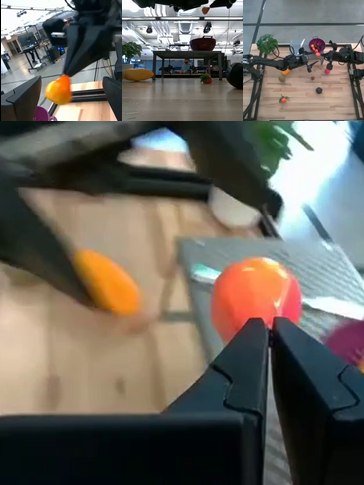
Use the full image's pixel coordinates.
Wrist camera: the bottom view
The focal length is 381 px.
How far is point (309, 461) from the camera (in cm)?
7.0
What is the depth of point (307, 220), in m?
2.485
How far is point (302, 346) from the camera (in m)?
0.084
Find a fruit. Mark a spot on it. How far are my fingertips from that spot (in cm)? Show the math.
Where the fingertips would meet: pixel (275, 338), depth ≈ 10.9 cm
Fruit: pixel (254, 297), depth ≈ 12.4 cm
Forward = object depth − fingertip depth = 12.4 − 10.9 = 1.5 cm
Right of the fingertips ≈ -0.6 cm
Down from the fingertips ≈ -1.1 cm
Straight-line distance = √(forward² + right² + down²) = √(1.5² + (-0.6)² + (-1.1)²) = 2.0 cm
